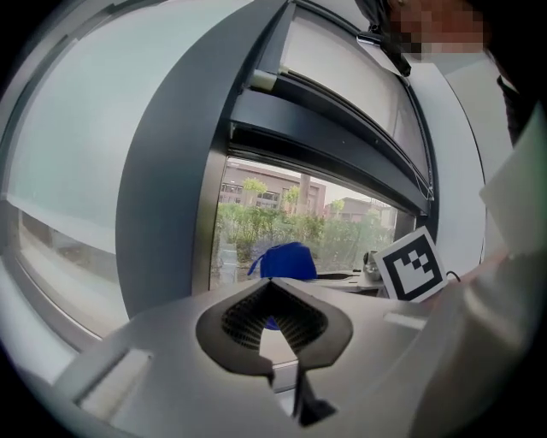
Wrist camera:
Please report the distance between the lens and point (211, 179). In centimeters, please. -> 12.3 centimeters
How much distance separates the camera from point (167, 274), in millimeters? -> 85 millimeters
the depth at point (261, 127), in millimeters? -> 143 millimeters
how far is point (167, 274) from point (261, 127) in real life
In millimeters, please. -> 186 millimeters
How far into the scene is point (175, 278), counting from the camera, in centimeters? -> 8.7 centimeters
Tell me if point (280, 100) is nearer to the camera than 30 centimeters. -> Yes
